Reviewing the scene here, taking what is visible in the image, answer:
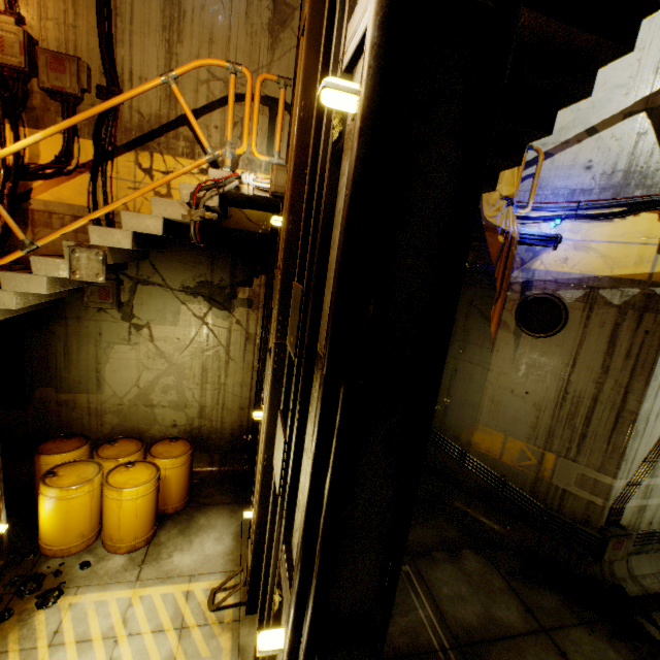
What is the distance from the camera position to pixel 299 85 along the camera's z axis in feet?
10.9

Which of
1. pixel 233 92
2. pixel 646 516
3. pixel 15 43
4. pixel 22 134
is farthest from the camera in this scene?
pixel 646 516

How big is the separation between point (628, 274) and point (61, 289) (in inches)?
341

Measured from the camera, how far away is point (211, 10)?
5656mm

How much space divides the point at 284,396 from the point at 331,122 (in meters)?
1.90

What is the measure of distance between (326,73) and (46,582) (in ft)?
23.4

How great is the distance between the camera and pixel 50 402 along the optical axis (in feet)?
21.3

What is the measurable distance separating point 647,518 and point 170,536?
28.2 feet

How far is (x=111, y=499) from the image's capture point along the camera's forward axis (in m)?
5.06

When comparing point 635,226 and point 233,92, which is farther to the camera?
point 635,226

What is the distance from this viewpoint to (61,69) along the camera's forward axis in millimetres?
5238

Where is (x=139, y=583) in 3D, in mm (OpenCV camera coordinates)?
(-2820, 3752, 4891)

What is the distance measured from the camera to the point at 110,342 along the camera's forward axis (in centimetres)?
649

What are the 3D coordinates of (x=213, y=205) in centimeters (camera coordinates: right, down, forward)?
(-161, -172, 458)

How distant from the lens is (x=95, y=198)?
5824 millimetres

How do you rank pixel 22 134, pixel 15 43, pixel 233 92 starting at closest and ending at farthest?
pixel 233 92 → pixel 15 43 → pixel 22 134

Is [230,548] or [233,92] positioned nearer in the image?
[233,92]

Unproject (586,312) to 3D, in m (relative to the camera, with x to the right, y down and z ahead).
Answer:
(4.43, -0.29, 5.71)

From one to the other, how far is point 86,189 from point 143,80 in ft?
6.93

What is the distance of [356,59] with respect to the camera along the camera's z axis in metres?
1.53

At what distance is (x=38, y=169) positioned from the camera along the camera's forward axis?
5555 mm

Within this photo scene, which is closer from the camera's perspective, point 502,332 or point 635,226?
point 635,226

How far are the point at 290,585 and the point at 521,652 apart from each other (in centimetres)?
505
